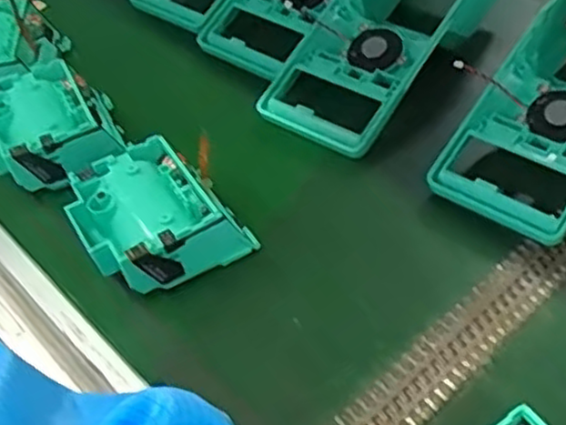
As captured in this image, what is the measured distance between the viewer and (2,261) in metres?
0.416

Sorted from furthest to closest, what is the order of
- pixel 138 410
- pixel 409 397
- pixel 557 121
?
pixel 557 121, pixel 409 397, pixel 138 410

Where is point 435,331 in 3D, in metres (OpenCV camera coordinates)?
(0.073, 0.057, 0.342)

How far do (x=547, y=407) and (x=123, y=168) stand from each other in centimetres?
24.6

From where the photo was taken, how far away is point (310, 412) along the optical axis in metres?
0.330

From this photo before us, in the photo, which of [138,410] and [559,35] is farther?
[559,35]

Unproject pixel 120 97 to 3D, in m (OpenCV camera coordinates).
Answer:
(-0.126, -0.089, 0.571)

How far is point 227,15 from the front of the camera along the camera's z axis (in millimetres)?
517

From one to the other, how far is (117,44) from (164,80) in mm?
44

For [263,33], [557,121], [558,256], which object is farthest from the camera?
[263,33]

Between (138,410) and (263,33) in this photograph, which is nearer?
(138,410)

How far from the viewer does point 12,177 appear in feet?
1.432

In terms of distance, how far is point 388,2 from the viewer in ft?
1.705

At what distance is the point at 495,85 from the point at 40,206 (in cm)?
28.1

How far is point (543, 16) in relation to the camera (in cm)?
42.9

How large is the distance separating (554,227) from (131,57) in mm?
356

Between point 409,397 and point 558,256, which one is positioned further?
point 558,256

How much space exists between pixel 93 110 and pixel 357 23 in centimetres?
18.5

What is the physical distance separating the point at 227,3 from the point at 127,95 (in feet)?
0.367

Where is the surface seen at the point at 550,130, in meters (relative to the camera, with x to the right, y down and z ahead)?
(0.149, -0.046, 0.399)

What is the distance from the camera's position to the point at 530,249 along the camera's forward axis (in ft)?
1.210

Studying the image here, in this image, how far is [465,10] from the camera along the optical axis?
0.458 meters

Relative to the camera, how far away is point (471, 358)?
0.331 meters
